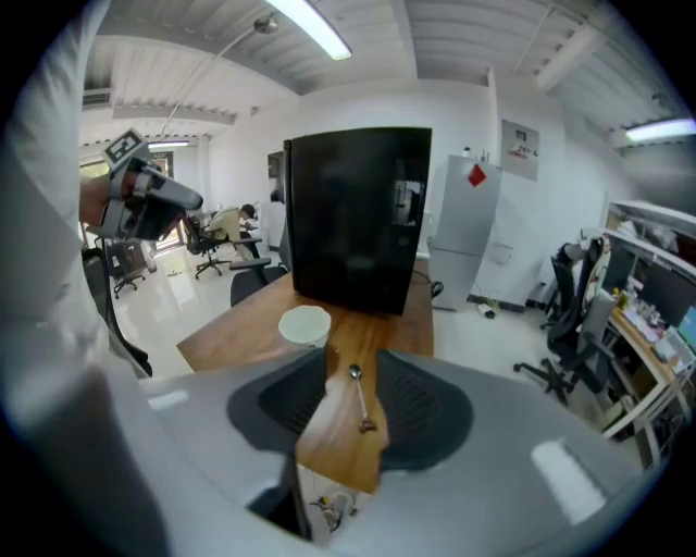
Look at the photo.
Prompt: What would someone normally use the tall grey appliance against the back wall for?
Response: It looks like a refrigerator, which is used to keep food and drinks cold.

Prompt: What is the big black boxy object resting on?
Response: It is resting on the wooden table.

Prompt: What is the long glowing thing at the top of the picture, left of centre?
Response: A ceiling light

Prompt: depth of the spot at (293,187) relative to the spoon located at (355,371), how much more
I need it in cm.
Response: 9.5 centimeters

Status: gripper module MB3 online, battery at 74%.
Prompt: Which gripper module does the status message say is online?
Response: The status message says gripper module MB3 is online.

